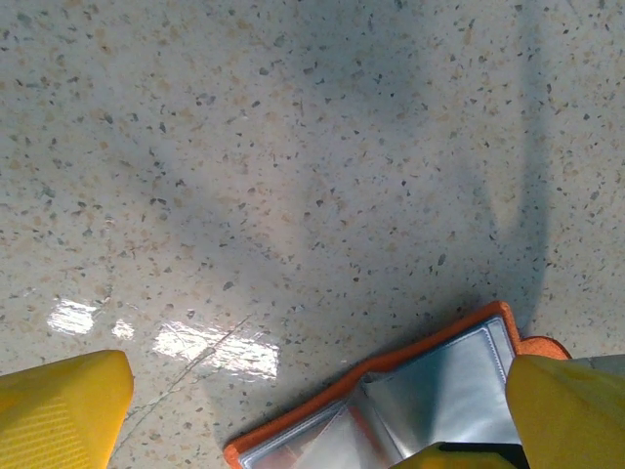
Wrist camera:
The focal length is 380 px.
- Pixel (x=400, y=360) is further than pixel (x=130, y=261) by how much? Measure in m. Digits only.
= 0.040
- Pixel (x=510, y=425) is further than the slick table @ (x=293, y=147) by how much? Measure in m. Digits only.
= 0.057
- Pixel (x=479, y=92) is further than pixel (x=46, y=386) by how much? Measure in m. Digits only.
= 0.084
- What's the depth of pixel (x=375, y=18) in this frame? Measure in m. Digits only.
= 0.138
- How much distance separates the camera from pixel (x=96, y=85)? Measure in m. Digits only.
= 0.123
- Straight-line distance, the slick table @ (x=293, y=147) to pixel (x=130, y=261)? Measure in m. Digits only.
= 0.074
